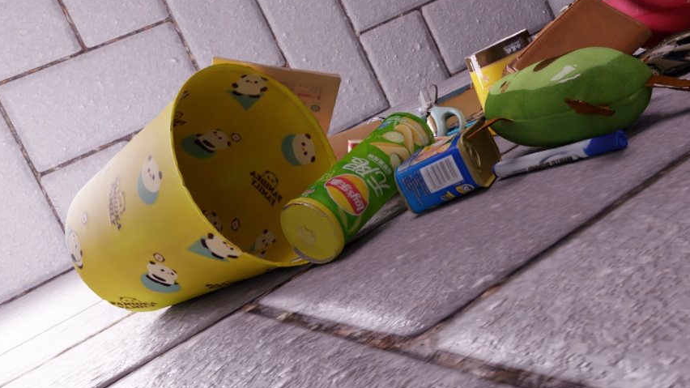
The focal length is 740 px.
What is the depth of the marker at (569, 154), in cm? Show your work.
Edge pixels: (494, 172), (627, 138)
Actual size parallel to the image plane ≈ 12.5 cm
Size in the image = √((627 − 494)² + (172 − 138)²) = 137 px
Distance from the camera = focal length × actual size ÷ size in the image = 740 × 12.5 ÷ 137 = 67.5 cm
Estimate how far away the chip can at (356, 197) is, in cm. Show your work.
Edge pixels: (293, 250), (424, 119)
Actual size parallel to the image plane ≈ 19.9 cm
Size in the image = √((424 − 293)² + (250 − 119)²) = 185 px
Distance from the camera = focal length × actual size ÷ size in the image = 740 × 19.9 ÷ 185 = 79.6 cm
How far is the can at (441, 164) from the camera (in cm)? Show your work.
Edge pixels: (402, 196), (497, 144)
Actual size parallel to the image plane ≈ 11.0 cm
Size in the image = √((497 − 402)² + (196 − 144)²) = 108 px
Distance from the camera = focal length × actual size ÷ size in the image = 740 × 11.0 ÷ 108 = 75.4 cm
